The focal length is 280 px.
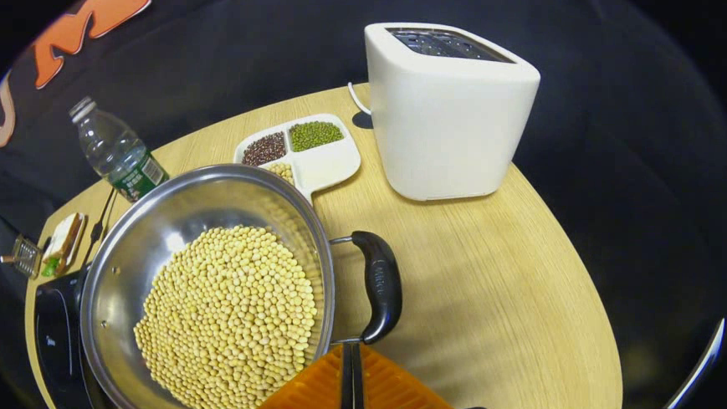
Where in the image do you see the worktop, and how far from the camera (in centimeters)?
[497, 301], 18.6 centimeters

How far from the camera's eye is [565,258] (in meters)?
0.20

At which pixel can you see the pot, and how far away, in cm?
(205, 301), 19.8 cm

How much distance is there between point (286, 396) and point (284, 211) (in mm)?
163

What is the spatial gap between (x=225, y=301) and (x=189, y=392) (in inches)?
4.21

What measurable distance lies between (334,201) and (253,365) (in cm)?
18.9

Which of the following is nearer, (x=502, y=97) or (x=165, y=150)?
(x=502, y=97)

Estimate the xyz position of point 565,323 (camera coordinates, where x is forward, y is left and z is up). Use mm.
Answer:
(162, -182, -110)

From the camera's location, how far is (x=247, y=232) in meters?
0.24

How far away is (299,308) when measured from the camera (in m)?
0.19

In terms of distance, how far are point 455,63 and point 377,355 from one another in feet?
0.64

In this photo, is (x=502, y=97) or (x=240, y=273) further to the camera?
(x=240, y=273)

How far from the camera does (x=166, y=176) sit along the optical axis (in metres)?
0.25

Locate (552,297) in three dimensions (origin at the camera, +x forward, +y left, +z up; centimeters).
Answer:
(18.0, -17.0, -8.6)

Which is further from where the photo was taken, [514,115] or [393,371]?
[514,115]

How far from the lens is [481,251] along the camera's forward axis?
0.22m

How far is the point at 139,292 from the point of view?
0.20 m

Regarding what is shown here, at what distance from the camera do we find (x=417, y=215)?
0.25 m

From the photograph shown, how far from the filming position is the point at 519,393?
130mm
